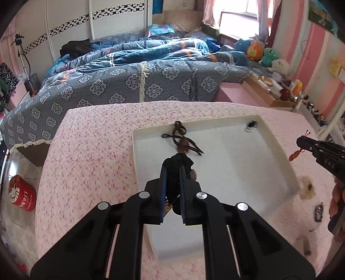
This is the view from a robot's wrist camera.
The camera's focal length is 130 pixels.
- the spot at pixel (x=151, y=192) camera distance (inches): 3.2
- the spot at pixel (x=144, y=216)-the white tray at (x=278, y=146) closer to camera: spot at pixel (x=144, y=216)
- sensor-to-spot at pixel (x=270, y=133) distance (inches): 11.0
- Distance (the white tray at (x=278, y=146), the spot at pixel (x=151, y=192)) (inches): 13.0
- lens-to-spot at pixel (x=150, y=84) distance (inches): 23.1
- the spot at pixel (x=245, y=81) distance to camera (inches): 25.0
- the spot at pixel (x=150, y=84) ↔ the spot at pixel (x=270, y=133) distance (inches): 20.8
